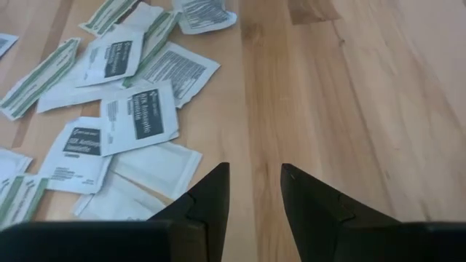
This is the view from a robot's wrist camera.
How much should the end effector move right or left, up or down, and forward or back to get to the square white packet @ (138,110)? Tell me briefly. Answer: Approximately 8 cm left, 1 cm up and 7 cm forward.
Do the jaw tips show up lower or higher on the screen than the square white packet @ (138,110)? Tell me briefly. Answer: In the image, the jaw tips appear lower than the square white packet @ (138,110).
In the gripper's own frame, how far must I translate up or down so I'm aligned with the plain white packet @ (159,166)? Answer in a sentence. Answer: The up/down move of the end effector in its own frame that lines it up with the plain white packet @ (159,166) is 2 cm down.
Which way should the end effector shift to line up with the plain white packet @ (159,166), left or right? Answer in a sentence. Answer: That's left.
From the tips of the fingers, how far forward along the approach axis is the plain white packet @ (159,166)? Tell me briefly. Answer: Looks like 4 cm.
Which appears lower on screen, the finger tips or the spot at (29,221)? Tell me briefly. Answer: In the photo, the spot at (29,221) appears lower than the finger tips.
